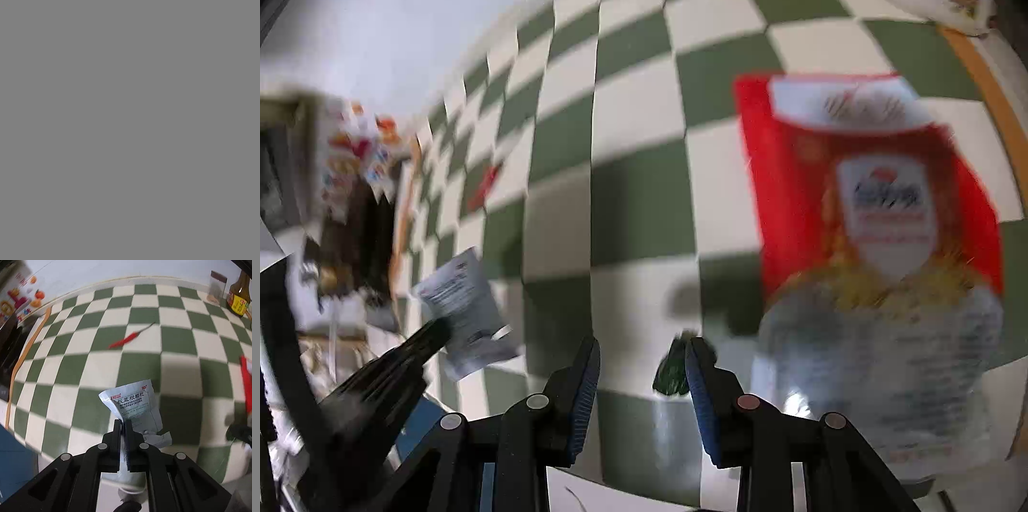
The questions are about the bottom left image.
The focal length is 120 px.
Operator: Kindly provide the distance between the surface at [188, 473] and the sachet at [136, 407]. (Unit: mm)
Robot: ~80 mm
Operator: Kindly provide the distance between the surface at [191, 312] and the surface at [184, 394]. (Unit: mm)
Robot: ~226 mm
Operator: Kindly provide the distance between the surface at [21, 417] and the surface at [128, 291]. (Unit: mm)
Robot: ~495 mm
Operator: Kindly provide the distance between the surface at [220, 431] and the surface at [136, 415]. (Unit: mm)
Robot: ~151 mm
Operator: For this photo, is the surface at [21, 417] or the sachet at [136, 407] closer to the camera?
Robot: The sachet at [136, 407]
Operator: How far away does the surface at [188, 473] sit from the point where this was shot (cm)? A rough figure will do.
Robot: ~4 cm
